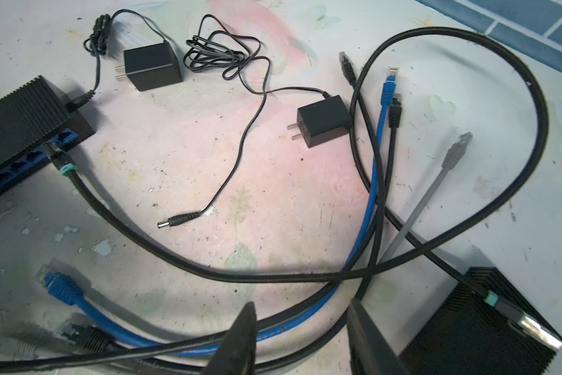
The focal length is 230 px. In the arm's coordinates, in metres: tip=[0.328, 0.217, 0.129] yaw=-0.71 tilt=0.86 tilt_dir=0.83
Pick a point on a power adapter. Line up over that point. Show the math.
Power adapter: at (324, 120)
Spot straight below the gripper: (292, 297)
Offset right in the picture ≈ 0.031 m
Offset up in the picture ≈ 0.154 m
Picture right, in the arm's axes = (cos(yaw), sin(yaw)) = (cos(-0.71), sin(-0.71)) = (0.758, -0.652)
Picture up, in the arm's axes = (-sin(yaw), cos(yaw)) = (0.652, 0.758)
Move = offset right · picture right + offset up · picture up = 0.031 · (0.758, -0.652) + 0.154 · (0.652, 0.758) = (0.124, 0.097) m
Goal = tip + move = (0.328, 0.217) + (0.124, 0.097) = (0.452, 0.314) m
Distance to move = √(0.124² + 0.097²) = 0.157 m
Lined up before moving (within 0.02 m)? 0.157 ≥ 0.02, so no
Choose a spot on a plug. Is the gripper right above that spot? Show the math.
Plug: at (150, 68)
Spot straight below the gripper: (292, 297)
Offset right in the picture ≈ -0.155 m
Offset up in the picture ≈ 0.211 m
Picture right, in the arm's axes = (cos(yaw), sin(yaw)) = (cos(-0.71), sin(-0.71)) = (0.758, -0.652)
Picture up, in the arm's axes = (-sin(yaw), cos(yaw)) = (0.652, 0.758)
Move = offset right · picture right + offset up · picture up = -0.155 · (0.758, -0.652) + 0.211 · (0.652, 0.758) = (0.020, 0.261) m
Goal = tip + move = (0.328, 0.217) + (0.020, 0.261) = (0.348, 0.478) m
Distance to move = √(0.020² + 0.261²) = 0.262 m
Lined up (within 0.02 m)? 0.262 ≥ 0.02, so no
